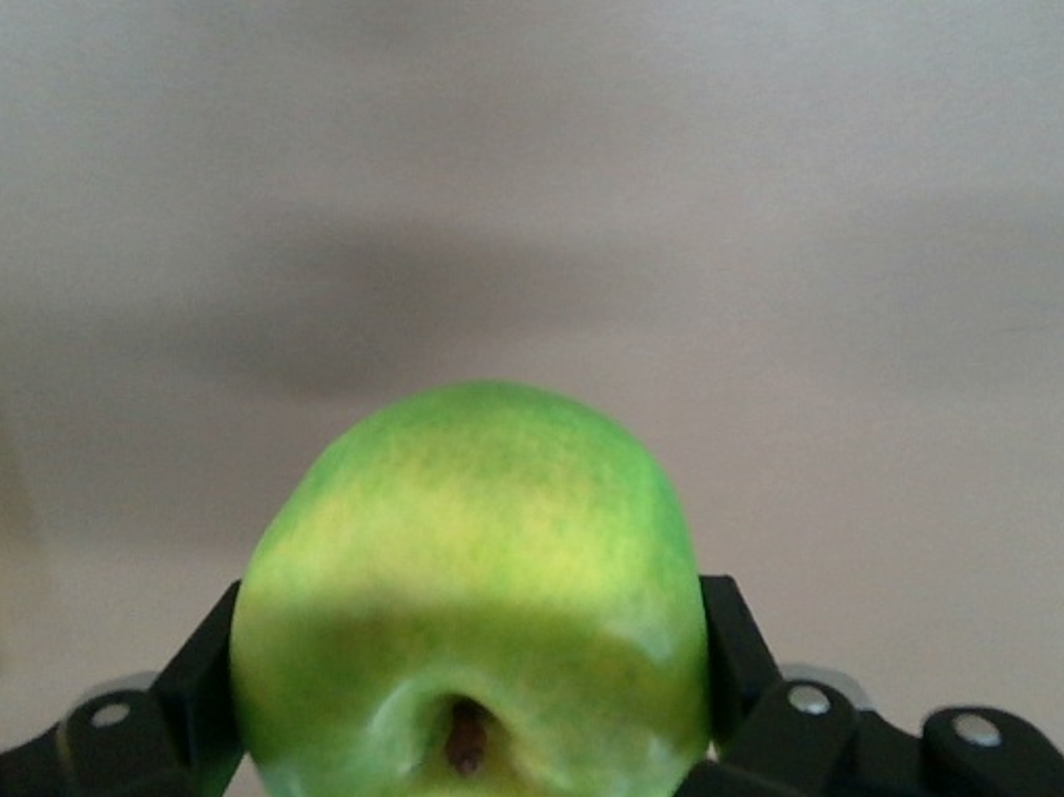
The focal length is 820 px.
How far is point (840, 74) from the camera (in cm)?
28.2
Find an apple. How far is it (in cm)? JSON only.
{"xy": [471, 626], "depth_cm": 10.9}
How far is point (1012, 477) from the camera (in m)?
0.345
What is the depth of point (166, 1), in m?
0.285
